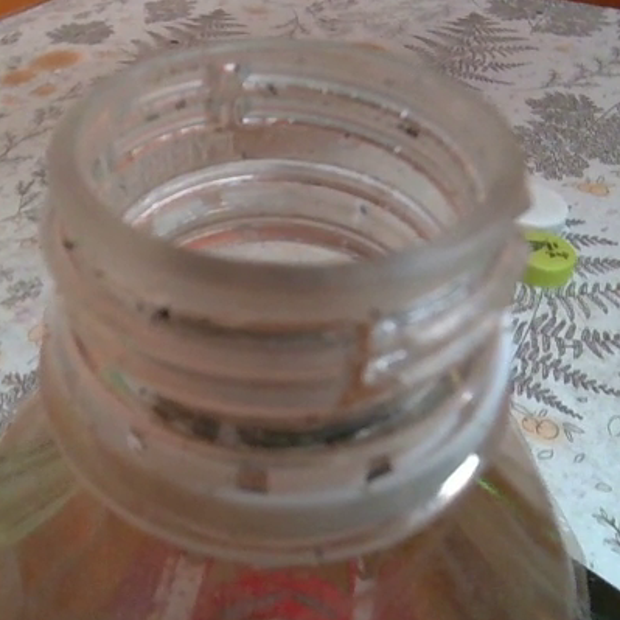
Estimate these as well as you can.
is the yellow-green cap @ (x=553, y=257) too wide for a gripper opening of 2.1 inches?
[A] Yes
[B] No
B
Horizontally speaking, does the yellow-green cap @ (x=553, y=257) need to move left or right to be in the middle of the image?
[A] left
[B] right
A
